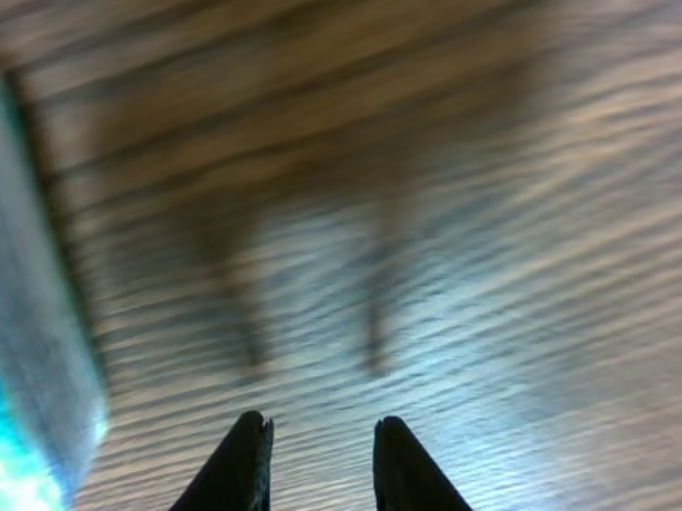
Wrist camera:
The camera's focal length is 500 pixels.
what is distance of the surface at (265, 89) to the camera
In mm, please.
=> Roughly 74 mm.
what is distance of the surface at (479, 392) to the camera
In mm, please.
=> Roughly 107 mm.
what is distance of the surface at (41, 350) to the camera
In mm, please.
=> Roughly 78 mm.
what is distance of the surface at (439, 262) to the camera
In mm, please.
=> Roughly 90 mm.
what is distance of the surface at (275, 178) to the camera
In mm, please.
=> Roughly 81 mm.
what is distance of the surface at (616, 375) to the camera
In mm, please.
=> Roughly 106 mm.
